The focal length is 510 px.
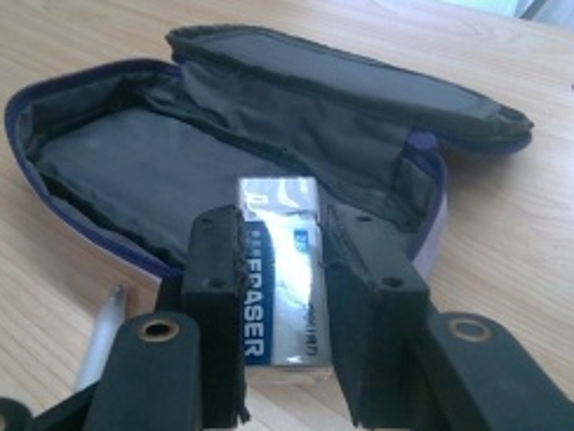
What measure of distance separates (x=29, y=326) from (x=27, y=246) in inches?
1.95

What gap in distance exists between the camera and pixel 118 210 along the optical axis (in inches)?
9.62

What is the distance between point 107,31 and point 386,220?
29.9cm

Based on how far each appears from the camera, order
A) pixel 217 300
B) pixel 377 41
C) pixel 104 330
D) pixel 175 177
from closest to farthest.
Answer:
pixel 217 300 < pixel 104 330 < pixel 175 177 < pixel 377 41

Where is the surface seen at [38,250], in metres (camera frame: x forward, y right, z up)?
(0.241, -0.122, -0.017)

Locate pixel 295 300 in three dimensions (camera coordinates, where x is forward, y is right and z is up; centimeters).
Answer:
(9.3, 0.1, -1.5)

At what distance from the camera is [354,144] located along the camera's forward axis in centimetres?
26.8

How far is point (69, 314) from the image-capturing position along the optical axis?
21.6 centimetres

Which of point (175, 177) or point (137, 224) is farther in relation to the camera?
point (175, 177)

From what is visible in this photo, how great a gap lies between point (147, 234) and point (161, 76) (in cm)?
13.2

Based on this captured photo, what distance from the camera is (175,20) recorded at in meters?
0.43

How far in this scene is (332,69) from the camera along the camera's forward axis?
309 mm

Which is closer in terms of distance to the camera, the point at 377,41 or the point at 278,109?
the point at 278,109

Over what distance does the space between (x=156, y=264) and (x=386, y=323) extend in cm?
13.0

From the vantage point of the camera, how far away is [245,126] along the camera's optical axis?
30.1cm

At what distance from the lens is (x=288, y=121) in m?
0.29

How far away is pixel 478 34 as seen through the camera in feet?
1.37

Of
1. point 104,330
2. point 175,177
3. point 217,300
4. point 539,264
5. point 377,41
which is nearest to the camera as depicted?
point 217,300

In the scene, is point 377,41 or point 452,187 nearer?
point 452,187

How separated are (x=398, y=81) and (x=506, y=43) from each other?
156mm

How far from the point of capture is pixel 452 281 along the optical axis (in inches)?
9.38

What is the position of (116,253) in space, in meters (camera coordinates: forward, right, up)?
(0.194, -0.067, -0.015)
